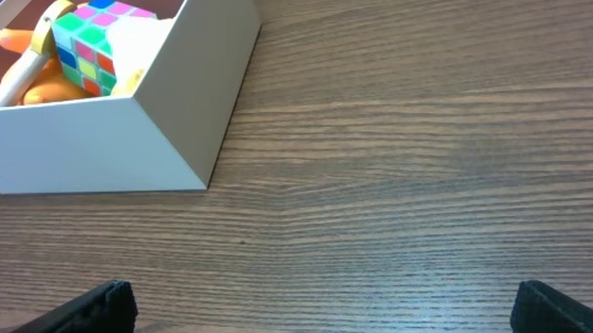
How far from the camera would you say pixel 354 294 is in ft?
0.686

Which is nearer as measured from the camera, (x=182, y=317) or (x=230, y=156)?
(x=182, y=317)

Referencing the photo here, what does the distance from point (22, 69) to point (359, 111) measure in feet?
0.819

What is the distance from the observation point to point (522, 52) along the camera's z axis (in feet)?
0.906

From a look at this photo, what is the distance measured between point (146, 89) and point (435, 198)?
0.173 meters

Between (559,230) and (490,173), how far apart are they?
47 mm

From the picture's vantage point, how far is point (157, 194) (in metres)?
0.289

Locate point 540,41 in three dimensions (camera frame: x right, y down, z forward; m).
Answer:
(0.179, -0.092, 0.278)

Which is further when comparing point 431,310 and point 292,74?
point 292,74

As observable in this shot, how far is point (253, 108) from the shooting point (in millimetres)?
317

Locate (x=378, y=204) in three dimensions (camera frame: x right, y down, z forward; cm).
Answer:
(4.9, 2.3, 23.6)

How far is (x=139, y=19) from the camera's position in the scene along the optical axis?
296 millimetres

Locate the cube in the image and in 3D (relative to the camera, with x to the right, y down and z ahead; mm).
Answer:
[91, 42], at (-144, -87, 285)

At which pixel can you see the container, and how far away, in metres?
(90, 149), 0.257 metres

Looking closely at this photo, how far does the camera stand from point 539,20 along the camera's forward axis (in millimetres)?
291

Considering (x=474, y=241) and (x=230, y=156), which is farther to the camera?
(x=230, y=156)

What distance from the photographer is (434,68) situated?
29.1 centimetres

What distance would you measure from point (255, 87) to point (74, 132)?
140mm

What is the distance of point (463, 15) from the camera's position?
12.47 inches
